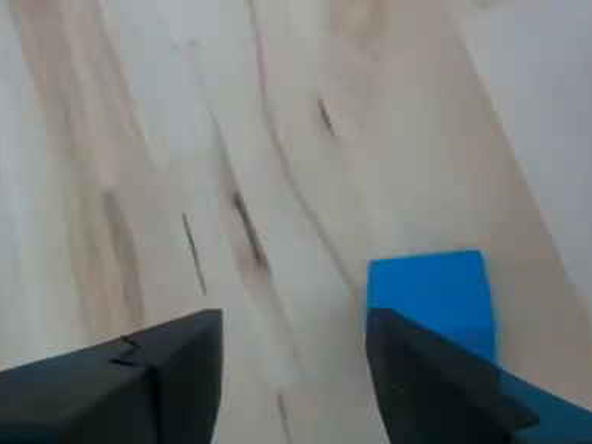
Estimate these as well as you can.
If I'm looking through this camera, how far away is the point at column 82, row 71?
7.6 in
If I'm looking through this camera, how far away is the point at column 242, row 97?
6.7 in
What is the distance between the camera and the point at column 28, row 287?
7.2 in
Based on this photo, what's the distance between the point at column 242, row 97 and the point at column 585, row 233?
4.3 in
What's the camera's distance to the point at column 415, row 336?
3.5 in
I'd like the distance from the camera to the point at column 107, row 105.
7.3 in
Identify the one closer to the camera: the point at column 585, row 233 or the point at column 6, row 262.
the point at column 585, row 233
